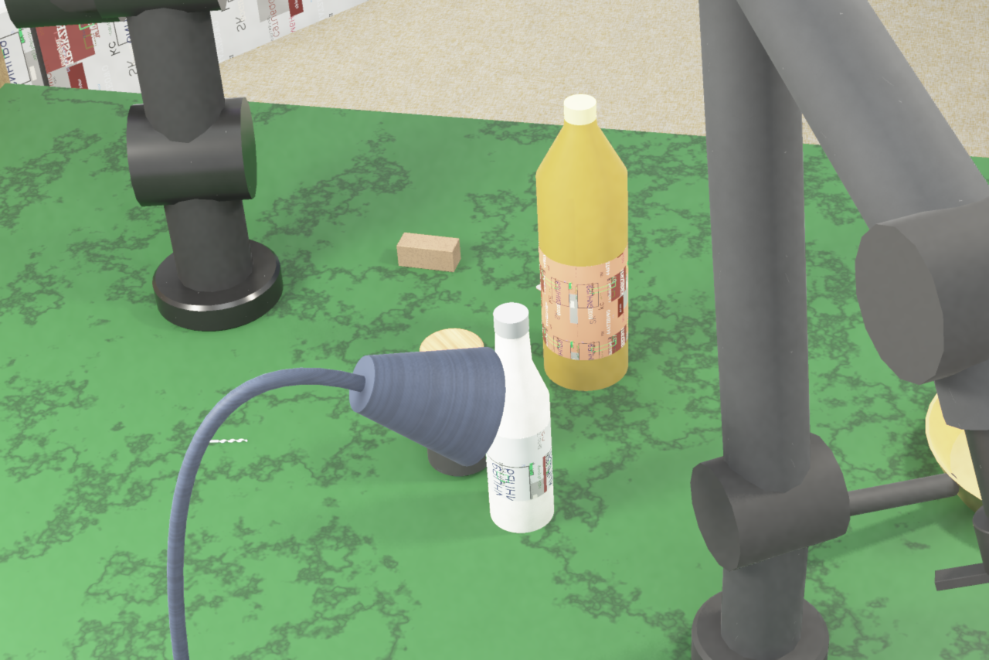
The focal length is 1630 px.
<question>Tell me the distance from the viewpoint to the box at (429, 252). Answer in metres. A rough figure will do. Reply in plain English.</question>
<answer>Somewhere near 1.8m.</answer>
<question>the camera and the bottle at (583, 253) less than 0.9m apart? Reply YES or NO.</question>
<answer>NO.</answer>
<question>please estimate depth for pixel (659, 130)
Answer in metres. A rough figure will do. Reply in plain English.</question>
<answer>Approximately 3.7m.</answer>
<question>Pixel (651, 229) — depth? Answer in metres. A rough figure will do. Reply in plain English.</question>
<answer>Somewhere near 1.9m.</answer>
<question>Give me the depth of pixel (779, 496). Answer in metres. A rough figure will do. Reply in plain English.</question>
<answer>Roughly 1.2m from the viewpoint.</answer>
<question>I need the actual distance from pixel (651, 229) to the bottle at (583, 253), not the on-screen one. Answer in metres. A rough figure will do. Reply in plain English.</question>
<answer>Approximately 0.4m.</answer>
